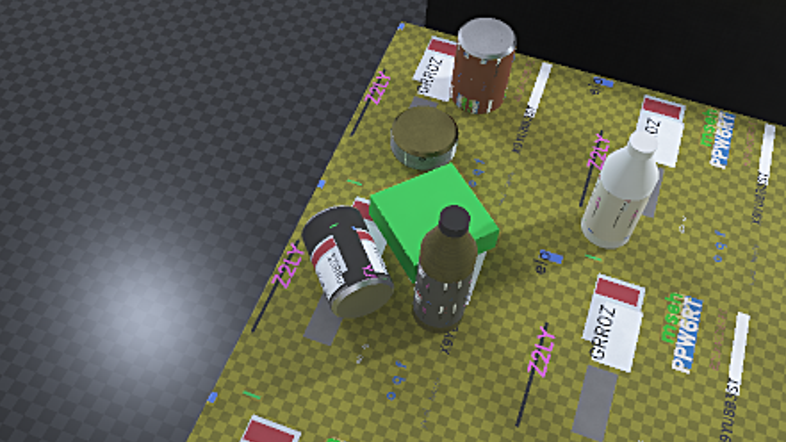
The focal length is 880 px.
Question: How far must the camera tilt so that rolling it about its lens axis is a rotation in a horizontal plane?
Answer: 35°

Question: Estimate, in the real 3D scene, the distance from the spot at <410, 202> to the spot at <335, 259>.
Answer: 13.5 centimeters

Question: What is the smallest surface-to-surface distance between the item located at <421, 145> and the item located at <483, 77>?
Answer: 3.9 centimeters

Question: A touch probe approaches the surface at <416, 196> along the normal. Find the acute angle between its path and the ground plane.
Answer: 90°

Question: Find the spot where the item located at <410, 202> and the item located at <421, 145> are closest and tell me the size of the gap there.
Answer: 2.1 centimeters

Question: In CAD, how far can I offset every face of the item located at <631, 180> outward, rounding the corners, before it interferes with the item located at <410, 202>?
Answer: 11.1 centimeters

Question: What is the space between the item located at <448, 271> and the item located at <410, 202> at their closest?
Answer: 1.4 centimeters

